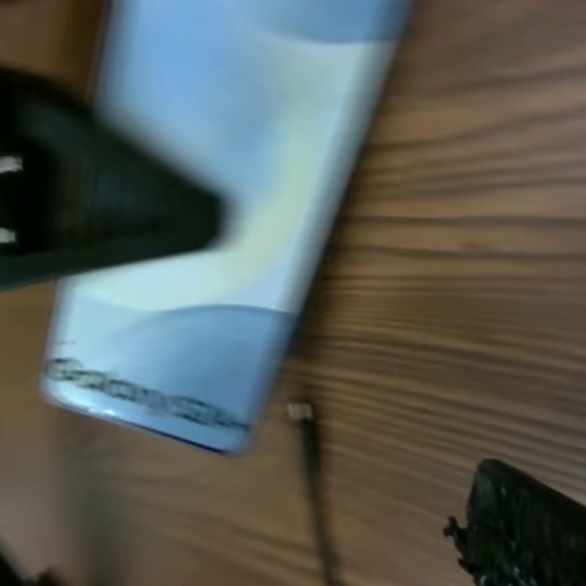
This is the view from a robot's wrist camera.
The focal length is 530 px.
fingertips to the phone along approach axis	0.091 m
in-plane offset from the gripper axis to the phone	Right: 0.007 m and up: 0.063 m
